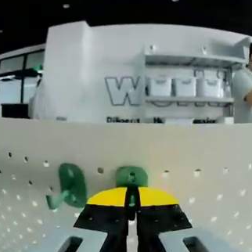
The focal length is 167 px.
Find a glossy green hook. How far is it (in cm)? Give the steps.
Pixel: (132, 177)
Edges: (114, 175), (147, 175)
Size in the image = 147 - 114 = 33 px
Actual size ≈ 2.5 cm
Depth = focal length × actual size / size in the image = 167 × 2.5 / 33 = 12.7 cm
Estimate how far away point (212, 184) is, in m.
0.12
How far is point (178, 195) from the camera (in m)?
0.12
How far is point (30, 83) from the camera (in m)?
3.27
